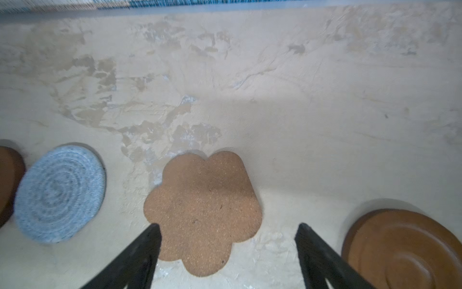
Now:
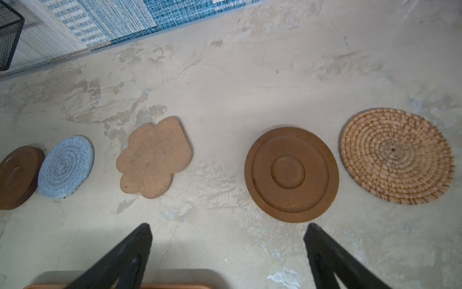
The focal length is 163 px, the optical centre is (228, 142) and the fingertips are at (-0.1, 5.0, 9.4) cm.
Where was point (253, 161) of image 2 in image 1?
[361, 253]
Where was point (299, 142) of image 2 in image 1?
[429, 238]
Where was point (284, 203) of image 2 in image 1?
out of view
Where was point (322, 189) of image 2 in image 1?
out of view
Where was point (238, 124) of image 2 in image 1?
[330, 184]
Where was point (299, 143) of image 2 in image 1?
[429, 241]
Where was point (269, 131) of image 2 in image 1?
[382, 210]
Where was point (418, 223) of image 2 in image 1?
out of view
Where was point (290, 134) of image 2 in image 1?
[415, 223]
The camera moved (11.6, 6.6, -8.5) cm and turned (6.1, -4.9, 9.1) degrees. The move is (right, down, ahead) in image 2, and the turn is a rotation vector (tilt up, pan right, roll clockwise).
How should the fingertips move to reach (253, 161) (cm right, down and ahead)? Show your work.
In image 1: (361, 253)
Lens distortion: small
With the camera's turn undone = (361, 253) rotated by (-6.1, 4.9, -9.1) degrees = (419, 264)
Disparity in x = 419 − 253 = 166 px
Pixels from centre = 419 − 228 = 191 px
Depth = (focal length × move right − pixels from centre × move ahead) / disparity = (163 × 11.6 − 191 × (-8.5)) / 166 = (1890.8 − (-1623.5)) / 166 = 3514.3 / 166 = 21.2 cm
Right of the camera = (x − centre x) × depth / focal length = (253 − 228) × 21.2 / 163 = 3.3 cm
Down from the camera = (y − centre y) × depth / focal length = (161 − 142) × 21.2 / 163 = 2.5 cm
From the fingertips = (right, down, depth) − fingertips = (3.3, 2.5, 21.2) − (-0.1, 5.0, 9.4) = (3.4, -2.5, 11.8) cm
Is that point where the fingertips would close? no
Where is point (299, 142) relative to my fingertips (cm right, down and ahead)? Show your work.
In image 1: (429, 238)
Lens distortion: small
With the camera's turn undone = (429, 238) rotated by (-6.1, 4.9, -9.1) degrees = (502, 236)
Disparity in x = 502 − 299 = 203 px
Pixels from centre = 502 − 228 = 274 px
Depth = (focal length × move right − pixels from centre × move ahead) / disparity = (163 × 11.6 − 274 × (-8.5)) / 203 = (1890.8 − (-2329)) / 203 = 4219.8 / 203 = 20.8 cm
Right of the camera = (x − centre x) × depth / focal length = (299 − 228) × 20.8 / 163 = 9.1 cm
Down from the camera = (y − centre y) × depth / focal length = (142 − 142) × 20.8 / 163 = 0.0 cm
From the fingertips = (right, down, depth) − fingertips = (9.1, 0.0, 20.8) − (-0.1, 5.0, 9.4) = (9.2, -5.0, 11.4) cm
Is that point where the fingertips would close? no
